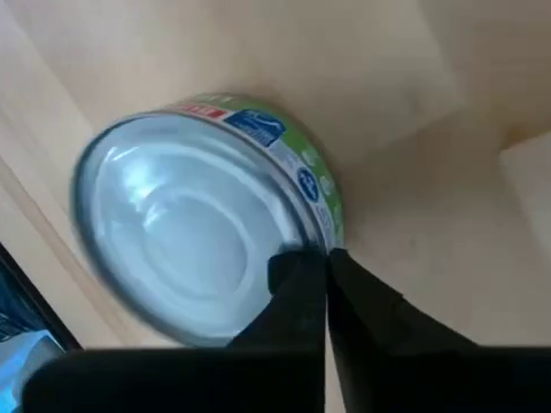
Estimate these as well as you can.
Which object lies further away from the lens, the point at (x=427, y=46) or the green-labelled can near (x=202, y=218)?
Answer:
green-labelled can near (x=202, y=218)
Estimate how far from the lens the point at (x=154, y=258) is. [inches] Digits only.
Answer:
4.8
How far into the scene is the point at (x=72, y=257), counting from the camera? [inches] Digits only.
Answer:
8.2
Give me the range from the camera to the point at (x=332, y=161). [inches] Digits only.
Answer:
4.2
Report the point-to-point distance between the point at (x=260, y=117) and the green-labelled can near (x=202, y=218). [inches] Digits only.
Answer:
1.3
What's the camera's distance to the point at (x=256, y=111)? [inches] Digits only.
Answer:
4.2
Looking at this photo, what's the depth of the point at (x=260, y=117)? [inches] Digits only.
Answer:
4.1
